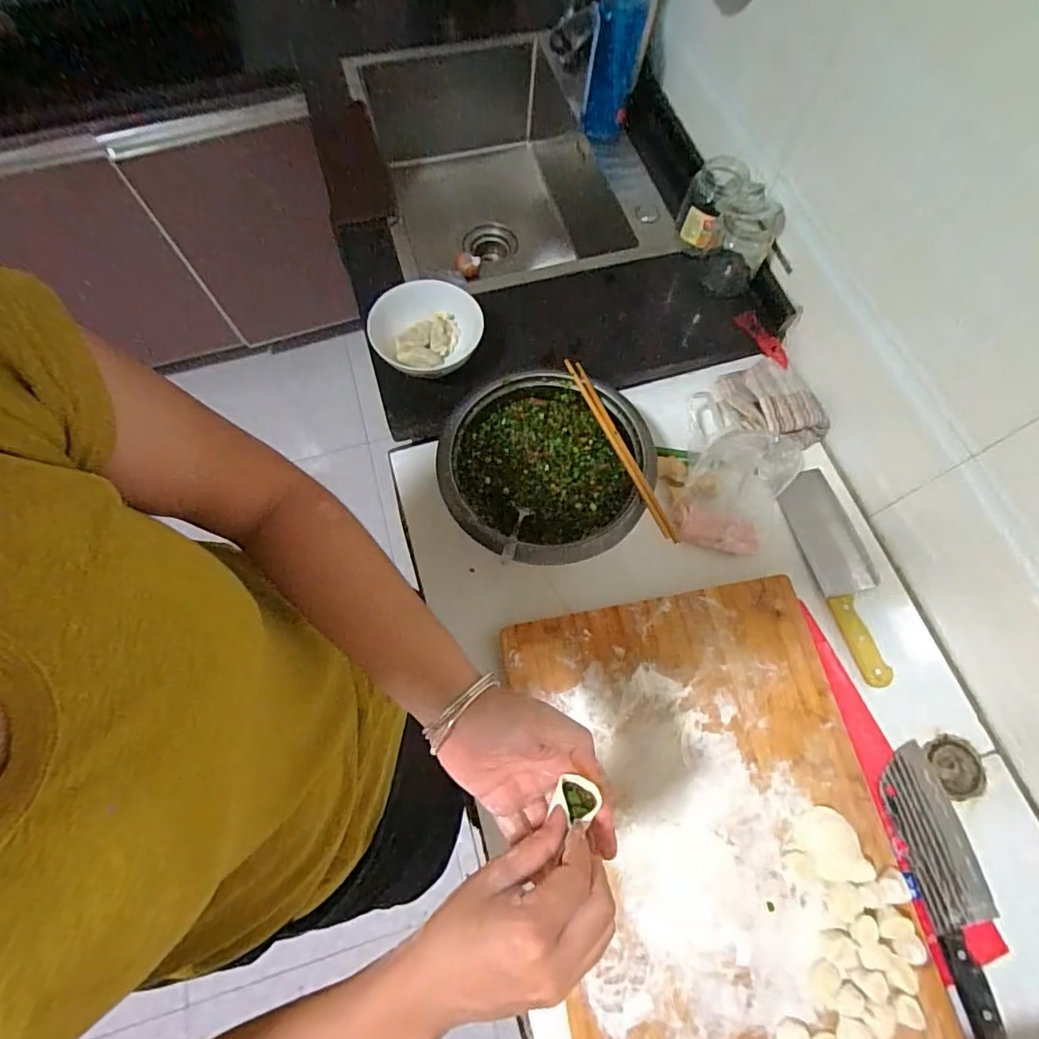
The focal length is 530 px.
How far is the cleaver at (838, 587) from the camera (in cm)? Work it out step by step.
Endpoints: (794, 479), (893, 678)
Physical size ≈ 28.7 cm
Apparent size = √((893 − 794)² + (678 − 479)²) = 222 px
Depth = focal length × physical size ÷ apparent size = 530 × 28.7 ÷ 222 = 68.5 cm
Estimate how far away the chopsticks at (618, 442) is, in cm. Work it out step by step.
Endpoints: (569, 360), (675, 543)
Physical size ≈ 25.8 cm
Apparent size = √((675 − 569)² + (543 − 360)²) = 211 px
Depth = focal length × physical size ÷ apparent size = 530 × 25.8 ÷ 211 = 64.8 cm
